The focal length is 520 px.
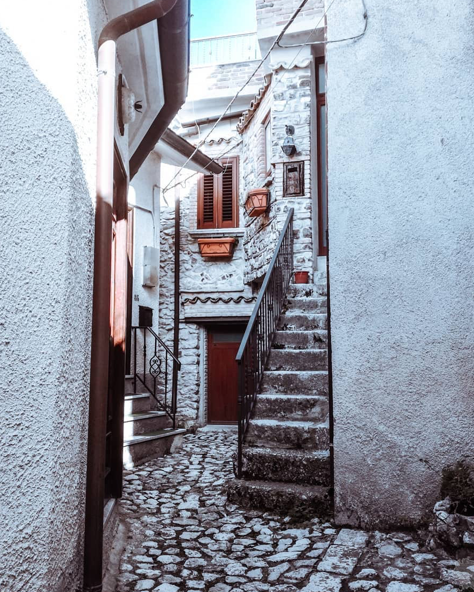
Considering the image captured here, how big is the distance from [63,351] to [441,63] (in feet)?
11.2

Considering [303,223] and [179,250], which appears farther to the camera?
[179,250]

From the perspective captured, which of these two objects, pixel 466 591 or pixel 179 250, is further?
pixel 179 250

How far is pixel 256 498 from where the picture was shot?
14.0 feet

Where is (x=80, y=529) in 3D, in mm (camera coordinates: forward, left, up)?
(2364, 691, -1034)

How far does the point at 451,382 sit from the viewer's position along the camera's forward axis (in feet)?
11.6

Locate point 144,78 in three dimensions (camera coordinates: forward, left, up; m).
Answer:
(3.91, 0.69, 1.63)

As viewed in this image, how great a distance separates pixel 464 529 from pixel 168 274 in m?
7.60

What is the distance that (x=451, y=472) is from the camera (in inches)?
136

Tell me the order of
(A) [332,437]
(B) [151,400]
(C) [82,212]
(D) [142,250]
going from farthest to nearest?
(D) [142,250], (B) [151,400], (A) [332,437], (C) [82,212]

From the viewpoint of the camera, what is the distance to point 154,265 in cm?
914

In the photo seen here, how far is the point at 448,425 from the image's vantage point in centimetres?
352

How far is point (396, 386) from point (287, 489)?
1259 millimetres

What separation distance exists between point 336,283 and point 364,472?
138 cm

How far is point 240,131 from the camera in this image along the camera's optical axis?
398 inches

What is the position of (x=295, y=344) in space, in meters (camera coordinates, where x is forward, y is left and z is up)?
(5.87, -0.66, -0.54)

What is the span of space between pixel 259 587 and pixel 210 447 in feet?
15.1

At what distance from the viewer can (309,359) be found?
17.9 ft

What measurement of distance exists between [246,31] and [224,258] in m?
7.37

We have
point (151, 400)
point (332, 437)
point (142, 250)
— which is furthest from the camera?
point (142, 250)

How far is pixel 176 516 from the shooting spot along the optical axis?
13.6ft

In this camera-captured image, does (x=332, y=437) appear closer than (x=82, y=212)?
No

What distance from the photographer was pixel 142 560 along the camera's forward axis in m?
3.26
